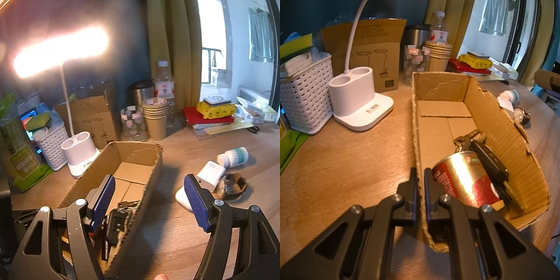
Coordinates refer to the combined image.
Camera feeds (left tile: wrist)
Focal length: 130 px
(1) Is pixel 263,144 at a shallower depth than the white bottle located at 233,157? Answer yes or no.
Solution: No
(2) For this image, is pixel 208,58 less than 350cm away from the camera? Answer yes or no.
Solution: Yes
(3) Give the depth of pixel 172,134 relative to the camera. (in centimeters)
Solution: It's about 42.5cm away.
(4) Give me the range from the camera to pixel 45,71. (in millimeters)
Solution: Looks like 363mm.
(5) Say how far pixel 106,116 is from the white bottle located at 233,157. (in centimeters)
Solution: Straight line: 33.8cm.
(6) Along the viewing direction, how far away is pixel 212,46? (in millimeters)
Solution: I'd estimate 1570mm.
